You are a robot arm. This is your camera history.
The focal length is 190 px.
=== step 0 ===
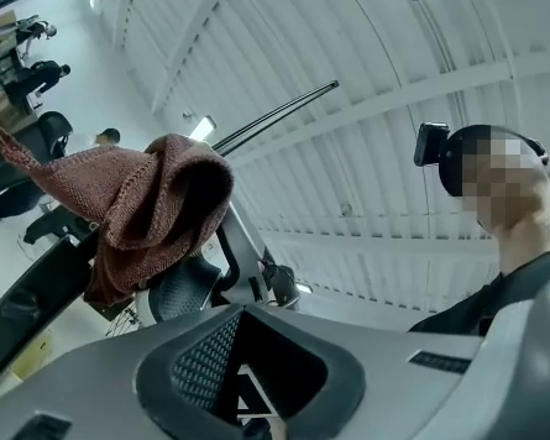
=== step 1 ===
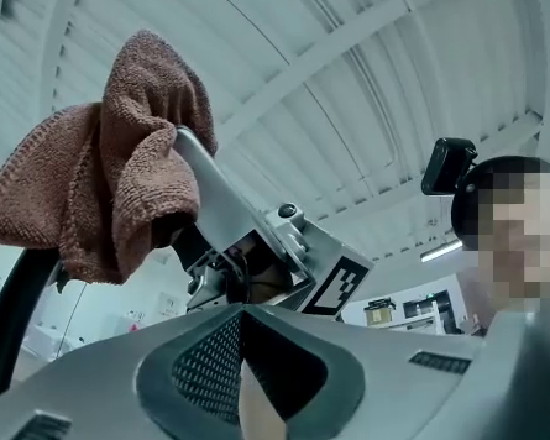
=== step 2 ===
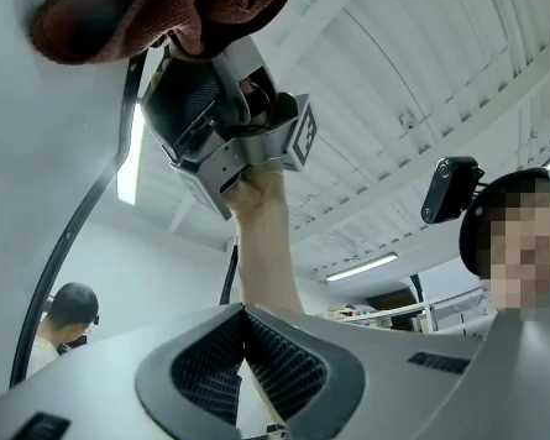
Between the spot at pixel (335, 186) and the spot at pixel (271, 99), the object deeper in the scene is the spot at pixel (335, 186).
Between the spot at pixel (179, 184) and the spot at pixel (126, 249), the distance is 1.06 m.
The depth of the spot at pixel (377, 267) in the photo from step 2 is 3.50 m.
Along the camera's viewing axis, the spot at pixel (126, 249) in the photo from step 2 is 1.83 m out.
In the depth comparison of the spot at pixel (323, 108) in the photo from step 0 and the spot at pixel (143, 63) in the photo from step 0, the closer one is the spot at pixel (323, 108) in the photo from step 0.
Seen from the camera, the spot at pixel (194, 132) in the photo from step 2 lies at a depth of 0.16 m.
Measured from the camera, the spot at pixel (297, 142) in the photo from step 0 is 1.95 m away.
